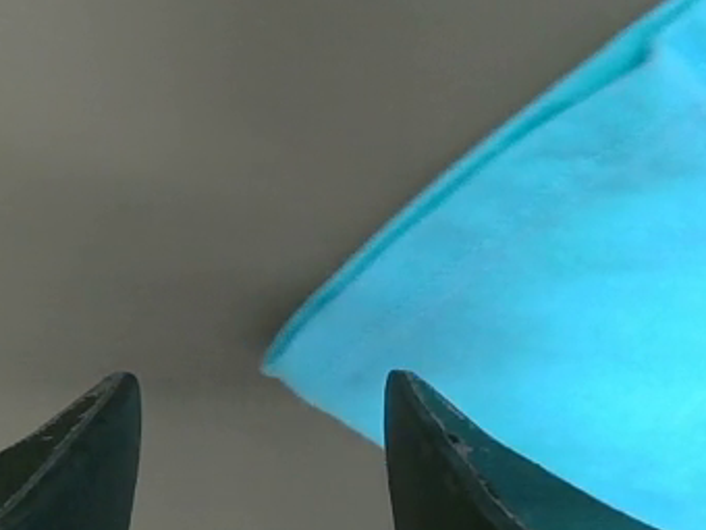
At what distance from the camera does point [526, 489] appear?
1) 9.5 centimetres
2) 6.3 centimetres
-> 1
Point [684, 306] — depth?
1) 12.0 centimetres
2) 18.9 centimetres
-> 2
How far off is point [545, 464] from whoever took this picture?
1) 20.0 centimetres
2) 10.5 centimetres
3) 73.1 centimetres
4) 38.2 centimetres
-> 1
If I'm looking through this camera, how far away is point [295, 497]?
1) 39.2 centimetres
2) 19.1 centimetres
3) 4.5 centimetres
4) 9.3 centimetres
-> 2
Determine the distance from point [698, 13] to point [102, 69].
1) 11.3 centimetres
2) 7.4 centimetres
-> 1
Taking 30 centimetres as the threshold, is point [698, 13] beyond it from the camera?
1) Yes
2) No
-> 2
